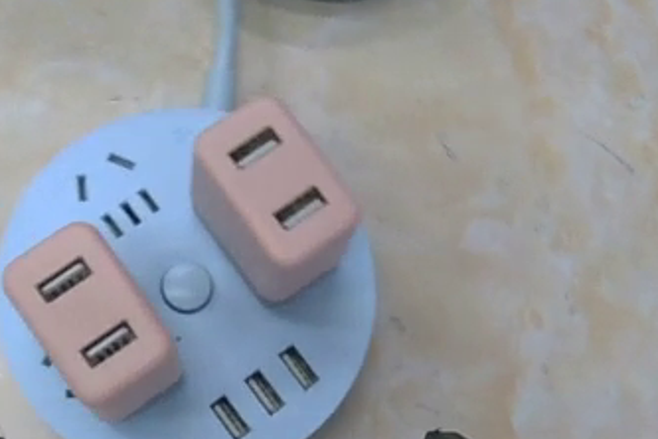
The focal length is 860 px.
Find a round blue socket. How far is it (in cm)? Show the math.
Pixel: (273, 354)
Edges: (28, 186), (325, 423)
Apparent size = √((325 − 28)² + (423 − 186)²) = 380 px
Real size ≈ 10.7 cm
Distance from the camera = focal length × real size ÷ apparent size = 860 × 10.7 ÷ 380 = 24.2 cm
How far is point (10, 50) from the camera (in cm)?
27.9
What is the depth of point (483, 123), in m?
0.284
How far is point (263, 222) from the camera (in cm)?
19.8
